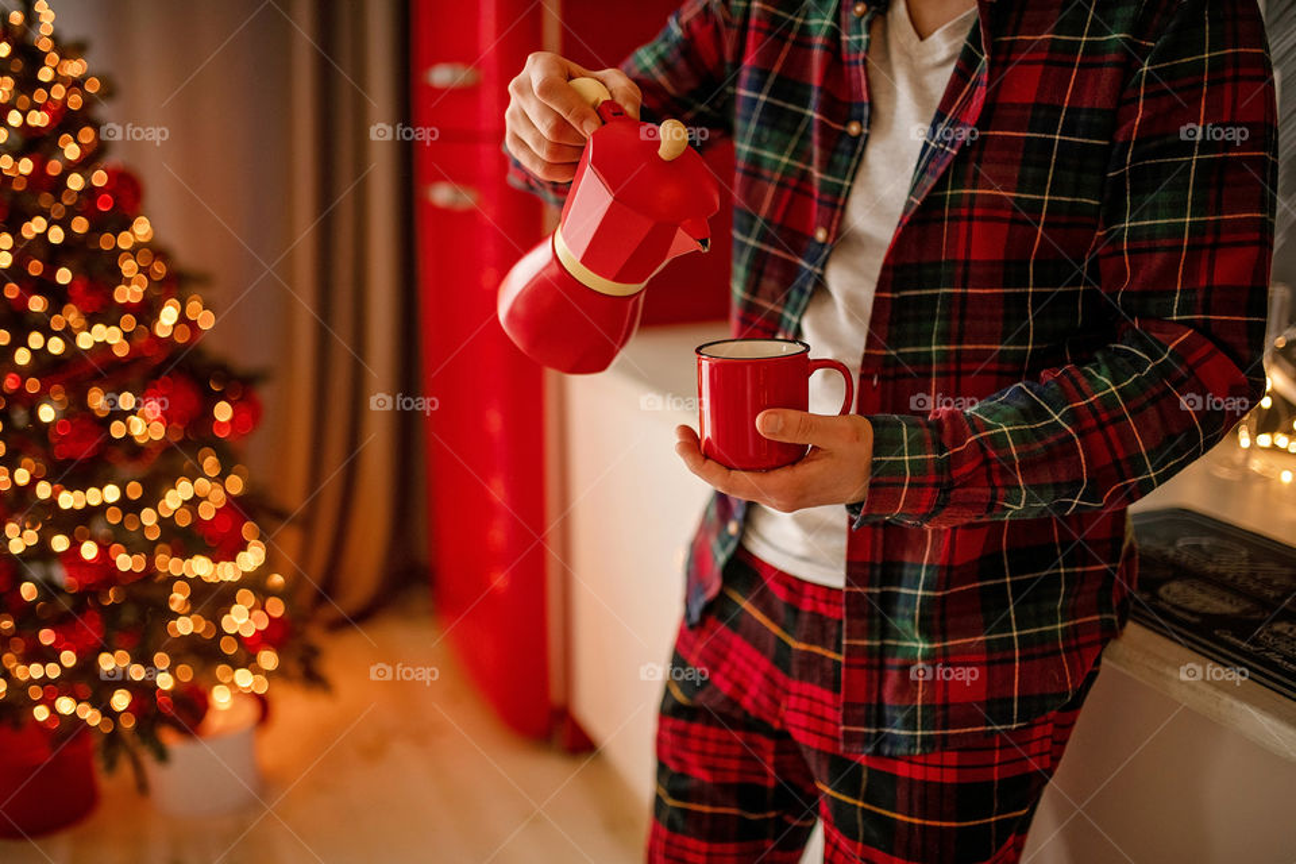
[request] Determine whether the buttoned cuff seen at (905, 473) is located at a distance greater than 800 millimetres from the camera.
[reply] yes
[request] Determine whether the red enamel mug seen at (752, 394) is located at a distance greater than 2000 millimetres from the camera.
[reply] no
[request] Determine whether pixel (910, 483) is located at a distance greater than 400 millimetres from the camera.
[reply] yes
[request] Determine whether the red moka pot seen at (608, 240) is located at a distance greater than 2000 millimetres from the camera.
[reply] no
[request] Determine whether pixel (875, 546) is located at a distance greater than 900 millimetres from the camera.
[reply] yes
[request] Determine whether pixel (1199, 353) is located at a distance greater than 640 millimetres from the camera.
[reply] yes
